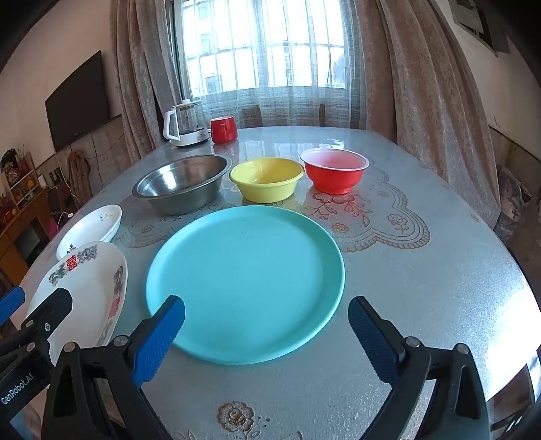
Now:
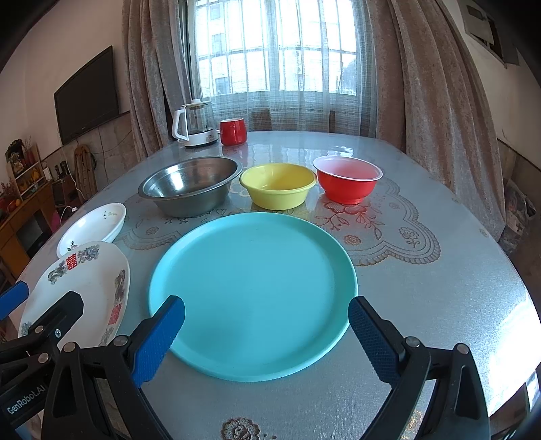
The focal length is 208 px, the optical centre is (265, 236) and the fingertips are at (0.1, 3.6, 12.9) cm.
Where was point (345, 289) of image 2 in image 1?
[333, 274]
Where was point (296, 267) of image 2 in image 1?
[285, 256]
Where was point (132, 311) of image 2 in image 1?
[130, 304]
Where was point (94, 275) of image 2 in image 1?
[93, 273]
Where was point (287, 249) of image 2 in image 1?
[276, 239]
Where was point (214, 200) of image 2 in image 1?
[206, 196]
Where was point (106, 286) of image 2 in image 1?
[105, 284]
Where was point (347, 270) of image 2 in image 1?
[334, 256]
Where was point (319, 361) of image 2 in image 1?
[308, 343]
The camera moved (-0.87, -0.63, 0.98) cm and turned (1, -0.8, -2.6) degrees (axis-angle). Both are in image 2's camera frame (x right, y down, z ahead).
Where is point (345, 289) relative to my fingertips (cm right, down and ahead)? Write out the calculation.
Same point in image 1: (333, 274)
Lens distortion: too large to triangulate
Depth ≈ 18.0 cm
Right of the camera ≈ 7.5 cm
Down from the camera ≈ 4.9 cm
Offset = (right, down, depth) − fingertips = (7.5, 4.9, 18.0) − (0.1, 3.6, 12.9) = (7.4, 1.3, 5.1) cm
Would the fingertips close on that exact spot? no
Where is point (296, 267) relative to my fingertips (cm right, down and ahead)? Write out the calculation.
Same point in image 1: (285, 256)
Lens distortion: small
Without the rotation = (285, 256) rotated by (-1, 0.8, 2.6) degrees = (287, 261)
Shift in x = 287 − 296 = -9 px, too small to triangulate
Depth ≈ 21.4 cm
Right of the camera = (x − centre x) × depth ÷ focal length = (296 − 265) × 21.4 ÷ 208 = 3.2 cm
Down from the camera = (y − centre y) × depth ÷ focal length = (267 − 236) × 21.4 ÷ 208 = 3.2 cm
Offset = (right, down, depth) − fingertips = (3.2, 3.2, 21.4) − (0.1, 3.6, 12.9) = (3.1, -0.4, 8.5) cm
Would the fingertips close on that exact spot? no
